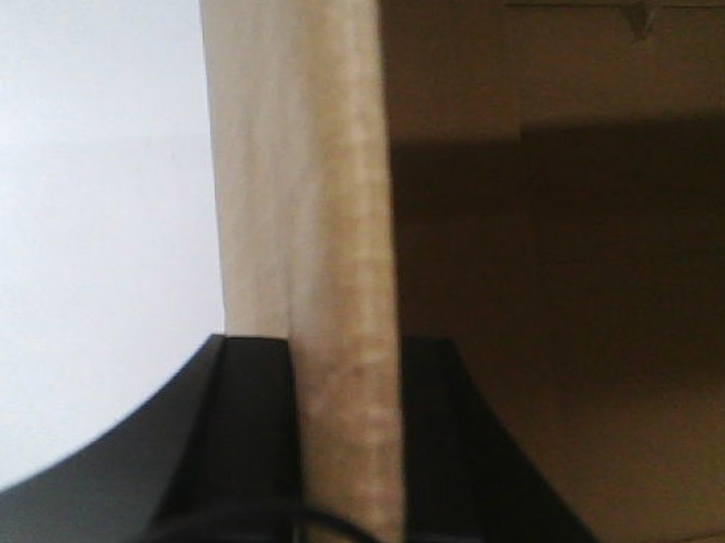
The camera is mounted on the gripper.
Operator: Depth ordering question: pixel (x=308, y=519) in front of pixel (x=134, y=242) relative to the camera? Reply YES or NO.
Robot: YES
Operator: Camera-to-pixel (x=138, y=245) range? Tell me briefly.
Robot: 15.8 in or so.
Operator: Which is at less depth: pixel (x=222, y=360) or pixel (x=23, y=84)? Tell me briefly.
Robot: Pixel (x=222, y=360).
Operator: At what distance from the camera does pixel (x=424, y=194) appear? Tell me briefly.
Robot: Somewhere near 13.8 in.
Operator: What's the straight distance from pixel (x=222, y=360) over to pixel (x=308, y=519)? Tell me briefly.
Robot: That's roughly 1.3 in.
